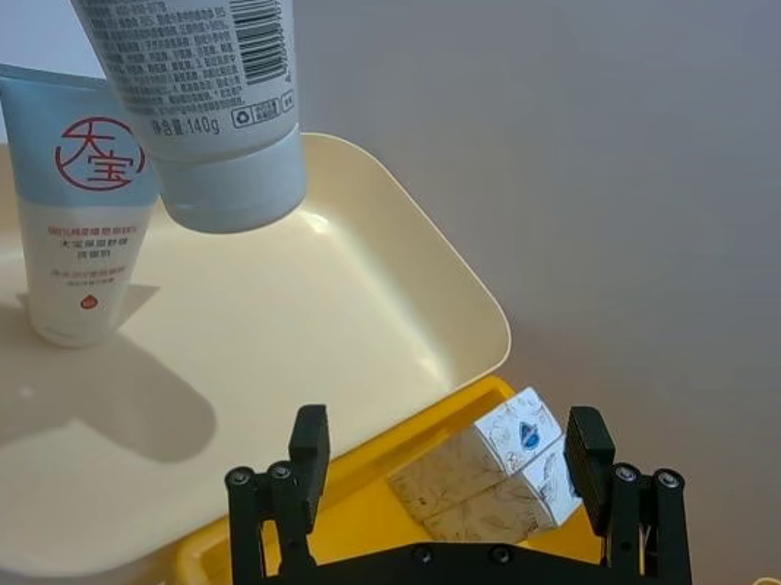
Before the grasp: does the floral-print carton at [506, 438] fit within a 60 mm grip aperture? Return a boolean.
True

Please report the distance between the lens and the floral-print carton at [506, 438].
321 mm

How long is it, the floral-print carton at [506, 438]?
111 mm

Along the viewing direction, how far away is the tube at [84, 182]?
268 mm

